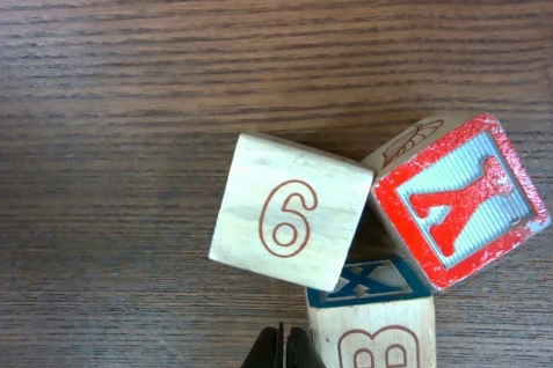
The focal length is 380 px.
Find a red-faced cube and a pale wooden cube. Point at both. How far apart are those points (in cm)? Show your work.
Red-faced cube: at (458, 204), depth ≈ 8.1 cm
Pale wooden cube: at (296, 186), depth ≈ 8.1 cm
Difference in the image plane ≈ 3.5 cm
Depth difference = 8.1 - 8.1 = 0.0 cm
Straight-line distance = √(difference in the image plane² + depth difference²) = √(3.5² + 0.0²) = 3.5 cm
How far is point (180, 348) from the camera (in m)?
0.124
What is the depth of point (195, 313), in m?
0.121
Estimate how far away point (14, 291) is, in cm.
12.1
